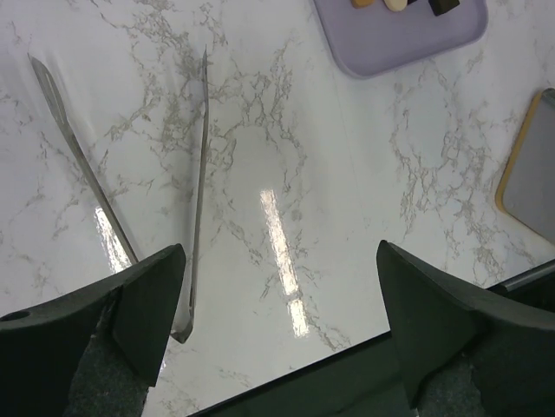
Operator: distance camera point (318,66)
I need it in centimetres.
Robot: 36.6
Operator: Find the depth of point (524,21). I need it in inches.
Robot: 17.8
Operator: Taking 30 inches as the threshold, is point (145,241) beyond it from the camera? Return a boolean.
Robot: False
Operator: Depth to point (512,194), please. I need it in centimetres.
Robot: 45.5
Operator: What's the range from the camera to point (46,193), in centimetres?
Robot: 29.5
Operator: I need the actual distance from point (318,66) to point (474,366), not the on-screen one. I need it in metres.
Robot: 0.347
